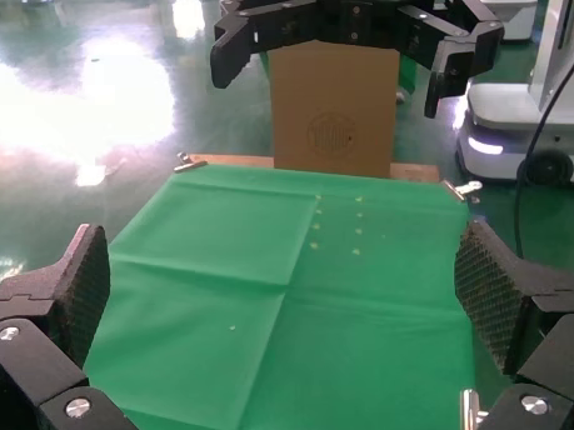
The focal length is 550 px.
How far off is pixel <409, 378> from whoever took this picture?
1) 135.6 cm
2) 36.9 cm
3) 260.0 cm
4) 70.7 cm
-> 4)
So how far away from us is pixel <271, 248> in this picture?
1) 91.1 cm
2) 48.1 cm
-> 1)
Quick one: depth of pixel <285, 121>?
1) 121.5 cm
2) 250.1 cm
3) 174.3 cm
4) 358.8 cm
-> 3)
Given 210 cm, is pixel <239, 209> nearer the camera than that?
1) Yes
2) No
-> 1)
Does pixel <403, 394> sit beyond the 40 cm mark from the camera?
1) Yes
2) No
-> 1)
